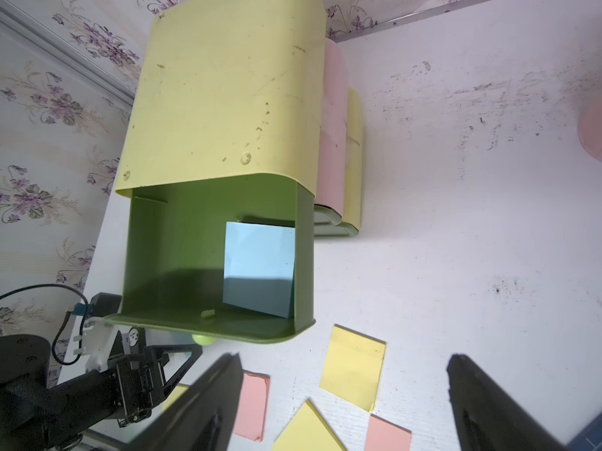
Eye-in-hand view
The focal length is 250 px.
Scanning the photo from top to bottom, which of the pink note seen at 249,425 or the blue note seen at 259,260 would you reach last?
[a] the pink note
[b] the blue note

a

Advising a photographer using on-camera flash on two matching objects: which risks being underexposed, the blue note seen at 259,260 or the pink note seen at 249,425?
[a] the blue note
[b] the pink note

b

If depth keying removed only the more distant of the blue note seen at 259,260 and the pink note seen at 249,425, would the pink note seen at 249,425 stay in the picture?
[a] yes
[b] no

b

